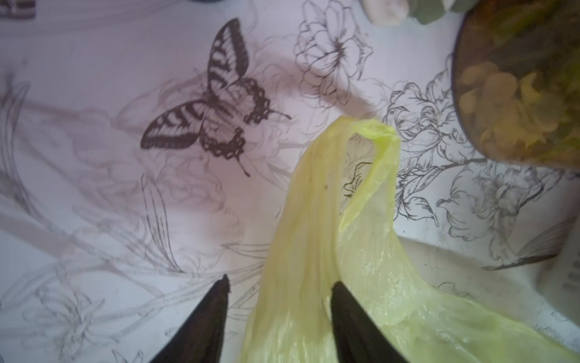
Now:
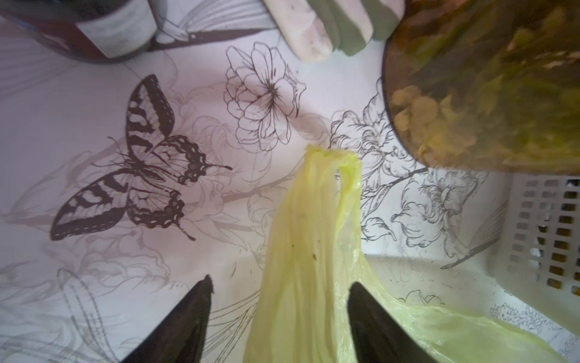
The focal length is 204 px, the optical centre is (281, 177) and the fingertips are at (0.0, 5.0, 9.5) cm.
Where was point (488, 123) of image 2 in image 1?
[578, 106]
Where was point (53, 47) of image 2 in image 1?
out of view
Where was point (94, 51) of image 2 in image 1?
out of view
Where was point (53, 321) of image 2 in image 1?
[134, 215]
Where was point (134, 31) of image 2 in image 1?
out of view
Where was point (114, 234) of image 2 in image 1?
[186, 155]
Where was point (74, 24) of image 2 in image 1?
out of view
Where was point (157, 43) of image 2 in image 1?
out of view
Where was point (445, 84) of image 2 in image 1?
[528, 64]
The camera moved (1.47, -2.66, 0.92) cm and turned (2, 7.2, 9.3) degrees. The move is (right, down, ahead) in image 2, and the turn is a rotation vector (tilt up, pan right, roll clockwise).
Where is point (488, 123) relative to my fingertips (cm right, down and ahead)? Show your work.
Same point in image 1: (578, 106)
Lens distortion: small
Corrected for the turn = (578, 106) rotated by (-2, -7.2, -9.3) degrees = (495, 86)
Shift in y = 86 - 123 = -37 px
Pixels from centre = 86 - 177 = -91 px
Depth = (focal length * move down - pixels from centre * move ahead) / shift = (204 * (-2.66) - (-91) * 0.92) / (-37) = (-542.64 - (-83.72)) / (-37) = -458.92 / (-37) = 12.4 cm
Right of the camera ≈ 12.7 cm
Down from the camera ≈ -3.1 cm
From the fingertips = (right, down, depth) - fingertips = (12.7, -3.1, 12.4) - (0.0, 5.0, 9.5) = (12.7, -8.1, 2.9) cm
If I closed now, would that point be between the fingertips? no
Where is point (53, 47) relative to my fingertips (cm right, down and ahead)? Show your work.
Same point in image 1: out of view, so can't triangulate
Depth by eye ≈ 9.3 cm
Right of the camera ≈ -10.4 cm
Down from the camera ≈ -5.6 cm
From the fingertips = (right, down, depth) - fingertips = (-10.4, -5.6, 9.3) - (0.0, 5.0, 9.5) = (-10.4, -10.6, -0.2) cm
If I closed now, would that point be between the fingertips? no
